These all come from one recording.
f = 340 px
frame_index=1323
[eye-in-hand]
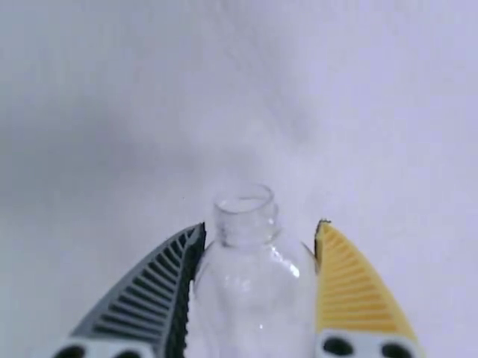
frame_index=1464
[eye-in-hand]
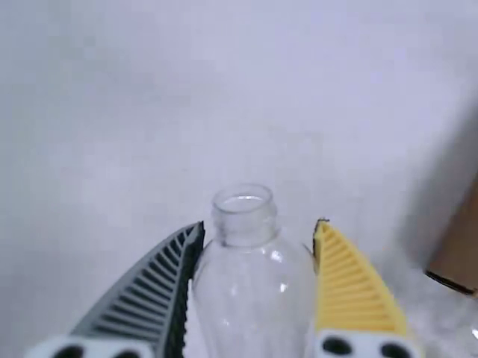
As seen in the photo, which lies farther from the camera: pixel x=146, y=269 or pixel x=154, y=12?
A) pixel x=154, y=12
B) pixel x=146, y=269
A
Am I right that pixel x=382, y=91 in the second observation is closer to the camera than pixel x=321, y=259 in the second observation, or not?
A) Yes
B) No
B
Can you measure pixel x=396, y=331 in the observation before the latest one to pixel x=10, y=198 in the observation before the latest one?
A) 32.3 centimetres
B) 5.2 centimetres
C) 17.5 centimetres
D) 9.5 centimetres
C
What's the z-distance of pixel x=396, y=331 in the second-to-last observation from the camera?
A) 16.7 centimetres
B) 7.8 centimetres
B
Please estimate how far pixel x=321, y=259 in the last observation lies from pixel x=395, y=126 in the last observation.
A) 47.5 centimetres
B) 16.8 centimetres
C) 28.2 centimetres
B
